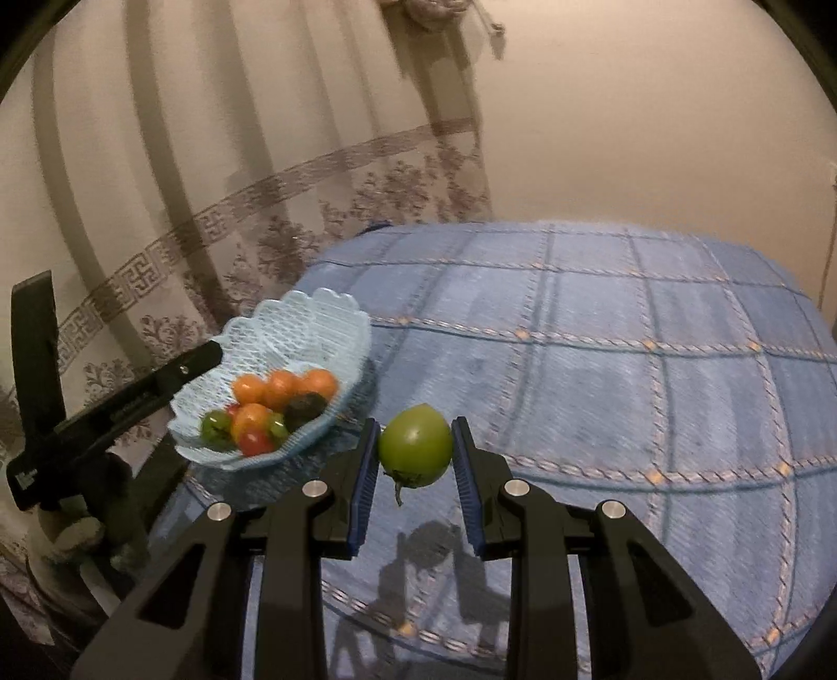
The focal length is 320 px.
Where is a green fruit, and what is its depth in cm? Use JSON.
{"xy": [417, 442], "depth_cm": 10.4}
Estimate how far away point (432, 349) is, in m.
0.31
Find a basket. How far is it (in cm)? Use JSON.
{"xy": [297, 333], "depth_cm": 34.7}
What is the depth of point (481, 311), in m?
0.33
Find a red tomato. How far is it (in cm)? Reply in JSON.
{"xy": [254, 442], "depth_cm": 22.2}
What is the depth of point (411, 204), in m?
0.76
